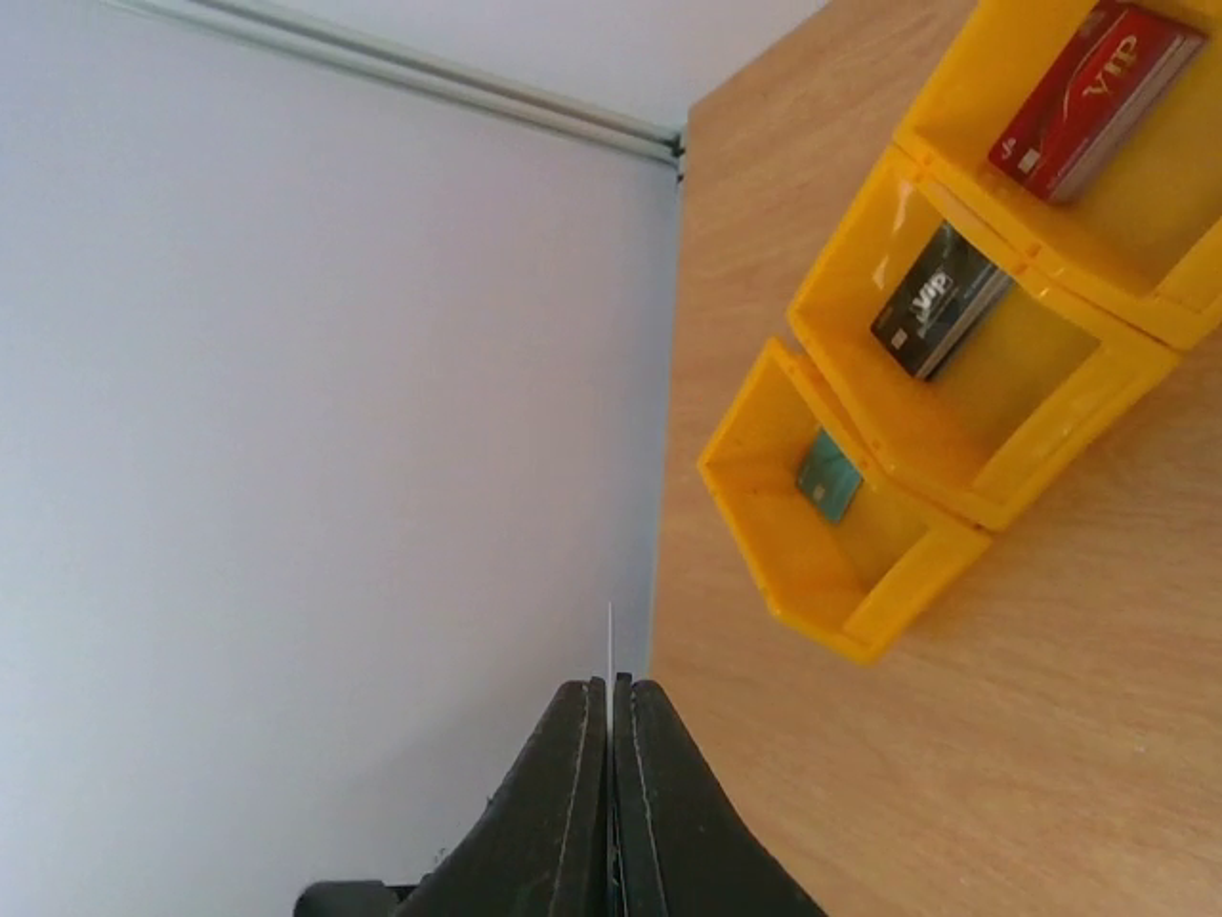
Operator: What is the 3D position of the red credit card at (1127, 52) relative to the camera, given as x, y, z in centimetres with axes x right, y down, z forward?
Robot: (25.2, -19.3, 35.9)
